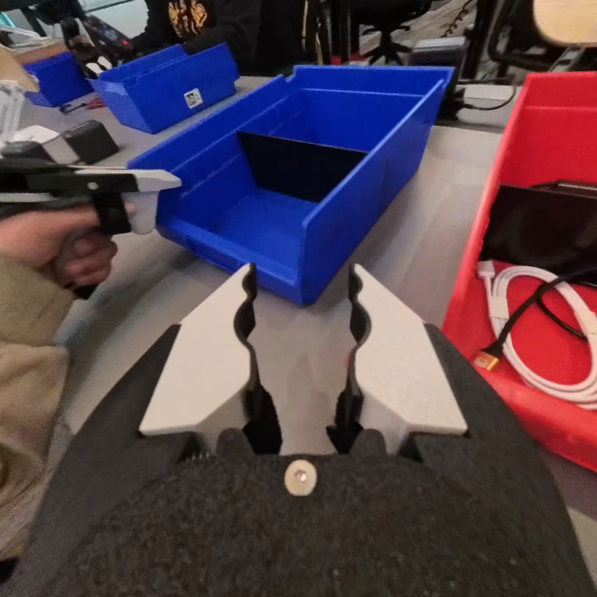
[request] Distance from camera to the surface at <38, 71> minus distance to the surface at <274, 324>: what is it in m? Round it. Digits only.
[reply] 0.63
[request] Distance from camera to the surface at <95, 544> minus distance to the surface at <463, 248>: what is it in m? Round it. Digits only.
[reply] -0.22
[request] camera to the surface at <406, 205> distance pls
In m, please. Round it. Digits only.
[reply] 0.31
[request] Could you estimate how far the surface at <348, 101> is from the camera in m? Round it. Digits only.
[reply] 0.35
